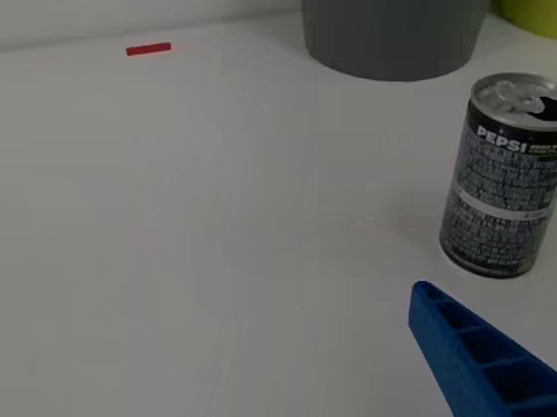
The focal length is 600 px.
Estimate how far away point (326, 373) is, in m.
0.284
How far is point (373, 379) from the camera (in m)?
0.280
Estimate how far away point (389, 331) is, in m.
0.302
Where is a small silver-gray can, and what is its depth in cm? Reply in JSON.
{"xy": [503, 176], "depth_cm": 29.1}
